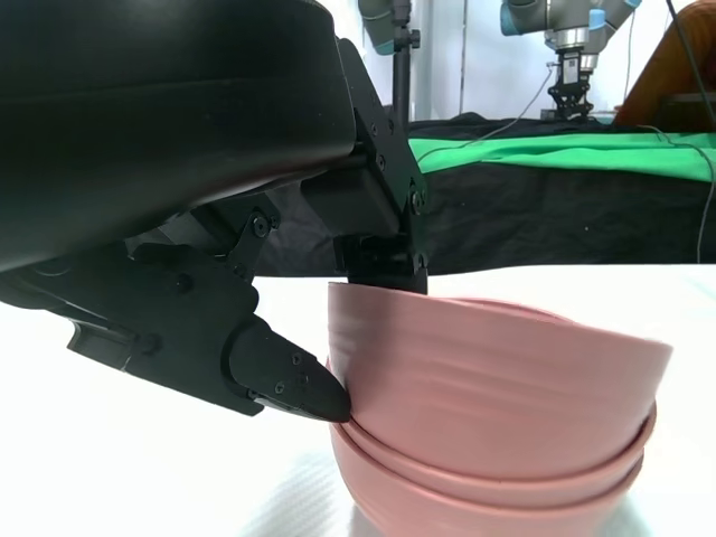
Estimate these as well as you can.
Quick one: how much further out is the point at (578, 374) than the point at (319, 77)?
From the camera, the point at (578, 374) is more distant than the point at (319, 77) by 0.026 m.
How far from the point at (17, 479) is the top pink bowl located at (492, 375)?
The estimated distance from the point at (17, 479) to the top pink bowl located at (492, 375) is 0.243 m.
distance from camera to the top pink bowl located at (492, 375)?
From the look of it, the top pink bowl located at (492, 375) is 0.112 m from the camera.
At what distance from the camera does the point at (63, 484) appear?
Relative to the camera, the point at (63, 484) sits at a depth of 0.214 m.
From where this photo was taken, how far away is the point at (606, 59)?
Looking through the camera, the point at (606, 59) is about 1.555 m away.
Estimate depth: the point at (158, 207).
The point at (158, 207) lies at roughly 0.065 m from the camera.
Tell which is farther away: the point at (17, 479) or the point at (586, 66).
From the camera's viewpoint, the farther of the point at (17, 479) and the point at (586, 66) is the point at (586, 66).
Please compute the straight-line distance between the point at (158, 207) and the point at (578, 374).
distance from the point at (158, 207) to the point at (578, 374) is roughly 0.100 m
